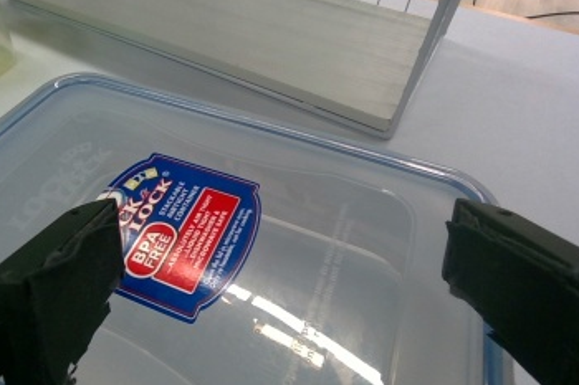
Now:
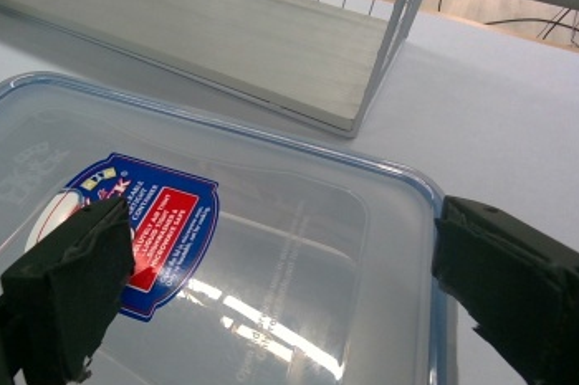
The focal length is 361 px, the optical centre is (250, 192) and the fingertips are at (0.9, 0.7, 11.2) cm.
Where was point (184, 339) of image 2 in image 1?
[228, 343]
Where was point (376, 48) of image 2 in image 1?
[415, 47]
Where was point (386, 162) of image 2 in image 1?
[427, 164]
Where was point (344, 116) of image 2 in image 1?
[381, 116]
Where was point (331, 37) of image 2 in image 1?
[366, 35]
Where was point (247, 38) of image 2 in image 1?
[280, 37]
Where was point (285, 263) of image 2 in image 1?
[330, 268]
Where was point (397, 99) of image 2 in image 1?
[436, 99]
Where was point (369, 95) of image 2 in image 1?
[407, 94]
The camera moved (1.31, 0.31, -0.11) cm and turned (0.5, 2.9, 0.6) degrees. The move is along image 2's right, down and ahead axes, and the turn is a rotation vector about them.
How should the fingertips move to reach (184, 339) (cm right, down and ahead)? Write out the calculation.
In image 1: (228, 343)
Lens distortion: small
Corrected for the turn = (228, 343) rotated by (-0.5, -2.9, -0.6) degrees = (211, 348)
Shift in x = 211 - 184 = 27 px
Pixels from centre = 211 - 250 = -39 px
Depth = (focal length · move right - pixels from centre · move ahead) / shift = (361 · 1.31 - (-39) · (-0.11)) / 27 = (472.91 - 4.29) / 27 = 468.62 / 27 = 17.4 cm
Right of the camera = (x - centre x) · depth / focal length = (184 - 250) · 17.4 / 361 = -3.2 cm
Down from the camera = (y - centre y) · depth / focal length = (339 - 192) · 17.4 / 361 = 7.1 cm
Offset = (right, down, depth) - fingertips = (-3.2, 7.1, 17.4) - (0.9, 0.7, 11.2) = (-4.1, 6.4, 6.2) cm
Between the fingers? no
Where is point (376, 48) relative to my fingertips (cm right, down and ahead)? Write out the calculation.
In image 1: (415, 47)
Lens distortion: small, but there's too little parallax to triangulate reliably
Depth ≈ 30.0 cm
Right of the camera = (x - centre x) · depth / focal length = (376 - 250) · 30.0 / 361 = 10.5 cm
Down from the camera = (y - centre y) · depth / focal length = (48 - 192) · 30.0 / 361 = -12.0 cm
Offset = (right, down, depth) - fingertips = (10.5, -12.0, 30.0) - (0.9, 0.7, 11.2) = (9.6, -12.7, 18.8) cm
Between the fingers? no
